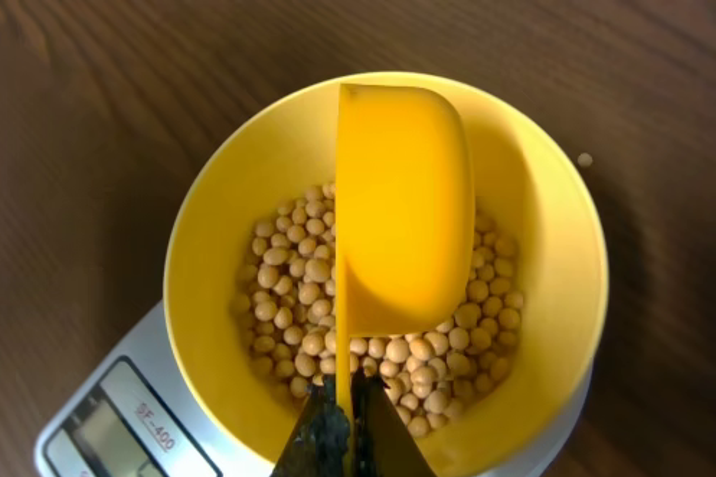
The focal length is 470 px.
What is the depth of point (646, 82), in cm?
22.0
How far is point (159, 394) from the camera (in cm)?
19.0
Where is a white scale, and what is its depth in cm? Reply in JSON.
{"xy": [139, 460], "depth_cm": 18.5}
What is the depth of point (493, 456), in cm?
10.7
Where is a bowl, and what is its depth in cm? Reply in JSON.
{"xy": [273, 159], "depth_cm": 16.0}
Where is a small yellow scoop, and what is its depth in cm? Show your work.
Position in the image: (404, 175)
Edge pixels: (337, 250), (470, 250)
Apparent span = 470 - 337 = 133 px
True span: about 2.8 cm
Depth = focal length * true span / apparent span = 470 * 2.8 / 133 = 9.9 cm
